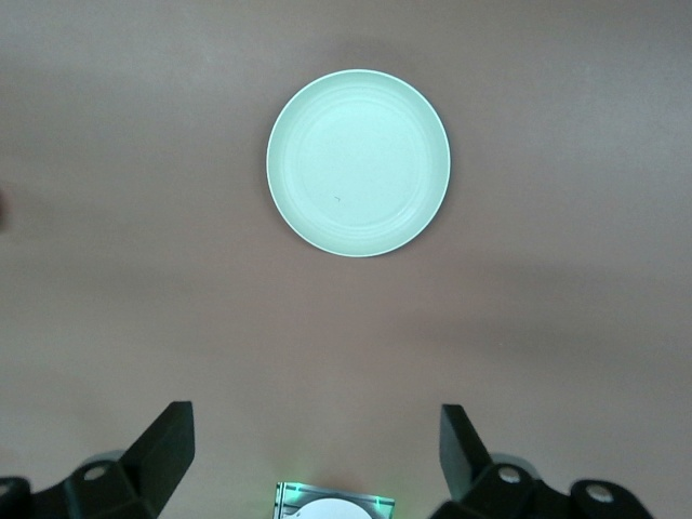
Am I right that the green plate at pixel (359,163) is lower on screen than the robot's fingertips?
No.
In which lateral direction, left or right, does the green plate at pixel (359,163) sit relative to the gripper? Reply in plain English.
Going by the photo, right.
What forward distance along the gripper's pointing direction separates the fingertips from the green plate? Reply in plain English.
About 38.7cm, forward only.
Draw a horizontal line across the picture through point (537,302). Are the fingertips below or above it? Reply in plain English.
In the picture, the fingertips are below point (537,302).
